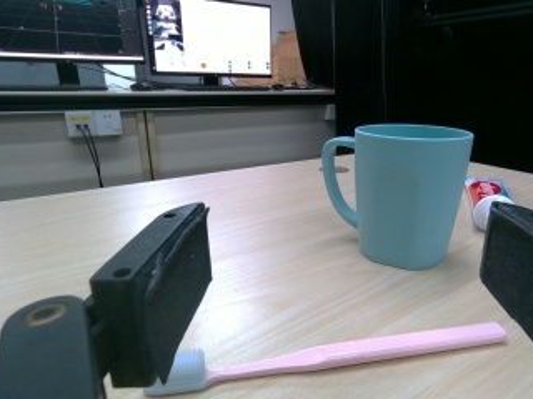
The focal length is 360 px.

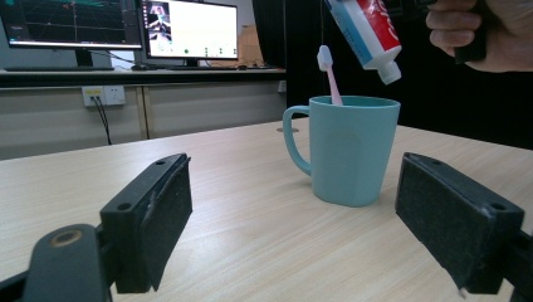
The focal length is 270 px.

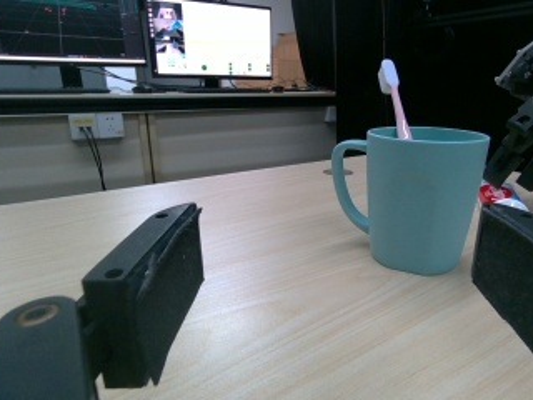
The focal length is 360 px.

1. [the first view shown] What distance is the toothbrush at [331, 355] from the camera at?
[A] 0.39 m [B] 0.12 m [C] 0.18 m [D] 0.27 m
[C] 0.18 m
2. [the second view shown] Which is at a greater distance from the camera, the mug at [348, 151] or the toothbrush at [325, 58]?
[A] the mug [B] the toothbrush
[B] the toothbrush
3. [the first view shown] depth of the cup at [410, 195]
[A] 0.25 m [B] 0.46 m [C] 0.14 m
[A] 0.25 m
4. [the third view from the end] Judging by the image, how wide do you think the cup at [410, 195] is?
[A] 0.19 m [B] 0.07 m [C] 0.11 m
[C] 0.11 m
